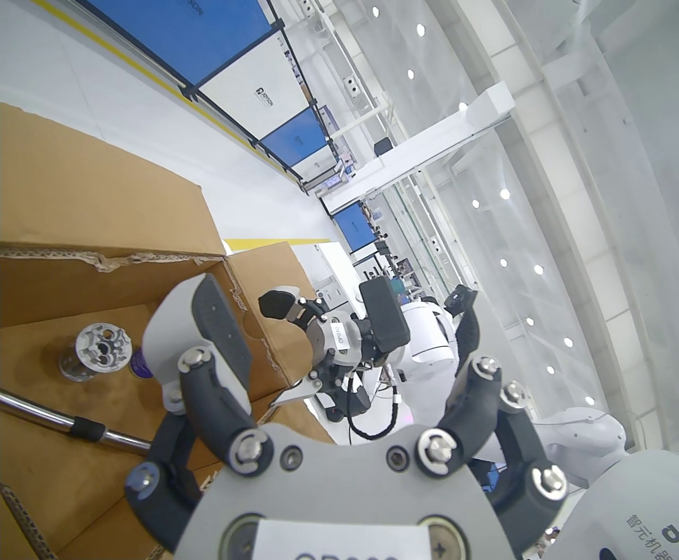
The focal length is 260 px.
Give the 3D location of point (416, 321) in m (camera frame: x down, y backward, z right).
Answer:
(0.063, -0.383, 0.106)

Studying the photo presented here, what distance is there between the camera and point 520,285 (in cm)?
821.0

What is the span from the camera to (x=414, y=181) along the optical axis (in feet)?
27.759

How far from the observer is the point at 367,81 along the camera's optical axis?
723.5 centimetres

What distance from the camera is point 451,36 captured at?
637.4 centimetres

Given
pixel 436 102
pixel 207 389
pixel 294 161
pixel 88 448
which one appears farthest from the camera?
pixel 436 102

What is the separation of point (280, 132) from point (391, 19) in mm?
6497

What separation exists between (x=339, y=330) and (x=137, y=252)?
23.4cm

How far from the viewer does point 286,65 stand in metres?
2.587

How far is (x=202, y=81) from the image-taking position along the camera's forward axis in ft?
7.587

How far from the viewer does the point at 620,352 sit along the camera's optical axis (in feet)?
23.228

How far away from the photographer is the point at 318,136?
4261 mm

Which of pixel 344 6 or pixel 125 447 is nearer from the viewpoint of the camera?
pixel 125 447

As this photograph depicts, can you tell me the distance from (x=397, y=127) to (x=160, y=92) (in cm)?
706.8

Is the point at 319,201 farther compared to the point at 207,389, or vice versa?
the point at 319,201

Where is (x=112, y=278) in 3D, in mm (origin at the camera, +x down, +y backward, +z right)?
(-2, -260, -252)

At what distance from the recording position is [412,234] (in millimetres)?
8621

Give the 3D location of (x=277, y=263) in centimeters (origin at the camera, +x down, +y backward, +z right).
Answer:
(-3.1, -48.4, -13.2)

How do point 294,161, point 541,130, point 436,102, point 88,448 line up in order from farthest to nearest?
point 436,102
point 541,130
point 294,161
point 88,448

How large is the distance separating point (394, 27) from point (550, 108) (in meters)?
4.859

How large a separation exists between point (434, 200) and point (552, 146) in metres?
3.350

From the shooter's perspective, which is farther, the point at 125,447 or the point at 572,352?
the point at 572,352

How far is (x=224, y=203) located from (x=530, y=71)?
8.107m
